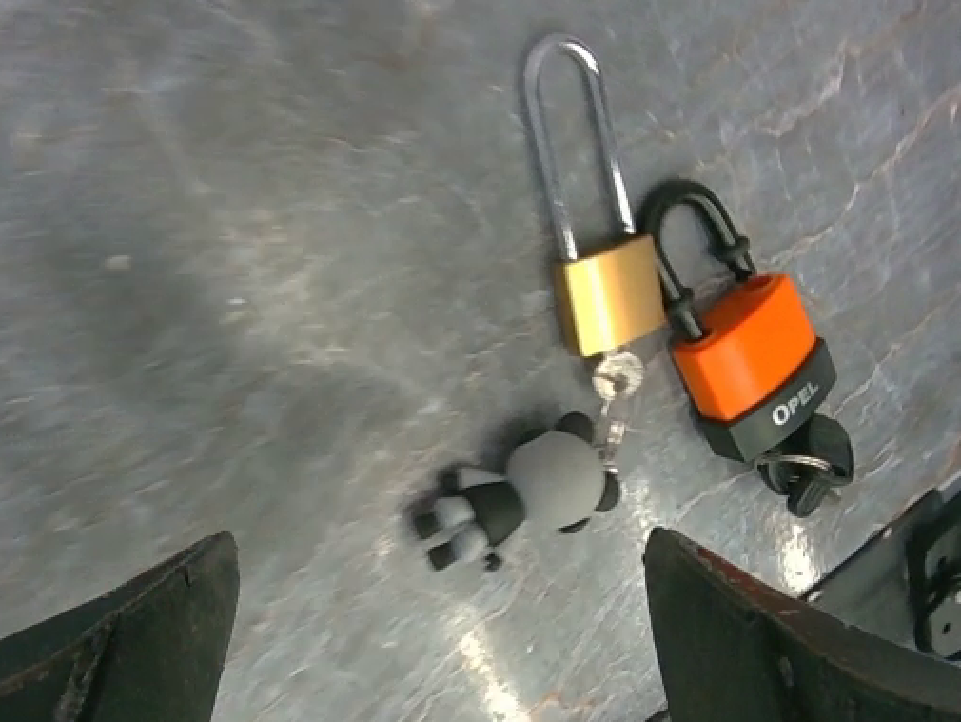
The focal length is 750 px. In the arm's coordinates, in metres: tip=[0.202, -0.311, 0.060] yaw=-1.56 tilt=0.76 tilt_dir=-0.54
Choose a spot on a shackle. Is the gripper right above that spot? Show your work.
Shackle: pixel (568, 46)
Going straight down, the gripper lands at: (354, 486)
Offset right in the image: about 0.058 m
Offset up in the image: about 0.109 m
Image right, in the arm's axes = (cos(yaw), sin(yaw)) = (cos(-1.56), sin(-1.56)) = (0.011, -1.000)
Image up, in the arm's axes = (-sin(yaw), cos(yaw)) = (1.000, 0.011)
Move = offset right * image right + offset up * image up = 0.058 * (0.011, -1.000) + 0.109 * (1.000, 0.011) = (0.110, -0.057) m
Goal = tip + move = (0.202, -0.311) + (0.110, -0.057) = (0.312, -0.368) m
Length of the move = sqrt(0.110^2 + (-0.057)^2) = 0.124 m
Lined up (within 0.02 m)? 0.124 >= 0.02, so no
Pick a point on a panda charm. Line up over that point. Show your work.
Panda charm: pixel (556, 484)
Going straight down, the gripper lands at: (354, 486)
Offset right in the image: about 0.050 m
Offset up in the image: about -0.002 m
Image right, in the arm's axes = (cos(yaw), sin(yaw)) = (cos(-1.56), sin(-1.56)) = (0.011, -1.000)
Image up, in the arm's axes = (-sin(yaw), cos(yaw)) = (1.000, 0.011)
Move = offset right * image right + offset up * image up = 0.050 * (0.011, -1.000) + (-0.002) * (1.000, 0.011) = (-0.001, -0.050) m
Goal = tip + move = (0.202, -0.311) + (-0.001, -0.050) = (0.201, -0.361) m
Length of the move = sqrt((-0.001)^2 + (-0.050)^2) = 0.050 m
Lined up to begin with (within 0.02 m)? 0.050 >= 0.02, so no
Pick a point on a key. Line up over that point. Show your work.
Key: pixel (619, 370)
Going straight down, the gripper lands at: (354, 486)
Offset right in the image: about 0.078 m
Offset up in the image: about 0.026 m
Image right, in the arm's axes = (cos(yaw), sin(yaw)) = (cos(-1.56), sin(-1.56)) = (0.011, -1.000)
Image up, in the arm's axes = (-sin(yaw), cos(yaw)) = (1.000, 0.011)
Move = offset right * image right + offset up * image up = 0.078 * (0.011, -1.000) + 0.026 * (1.000, 0.011) = (0.027, -0.078) m
Goal = tip + move = (0.202, -0.311) + (0.027, -0.078) = (0.229, -0.389) m
Length of the move = sqrt(0.027^2 + (-0.078)^2) = 0.083 m
Lined up to begin with (within 0.02 m)? 0.083 >= 0.02, so no
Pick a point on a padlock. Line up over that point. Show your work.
Padlock: pixel (754, 366)
Going straight down, the gripper lands at: (354, 486)
Offset right in the image: about 0.119 m
Offset up in the image: about 0.026 m
Image right, in the arm's axes = (cos(yaw), sin(yaw)) = (cos(-1.56), sin(-1.56)) = (0.011, -1.000)
Image up, in the arm's axes = (-sin(yaw), cos(yaw)) = (1.000, 0.011)
Move = offset right * image right + offset up * image up = 0.119 * (0.011, -1.000) + 0.026 * (1.000, 0.011) = (0.027, -0.119) m
Goal = tip + move = (0.202, -0.311) + (0.027, -0.119) = (0.229, -0.430) m
Length of the move = sqrt(0.027^2 + (-0.119)^2) = 0.122 m
Lined up to begin with (within 0.02 m)? 0.122 >= 0.02, so no
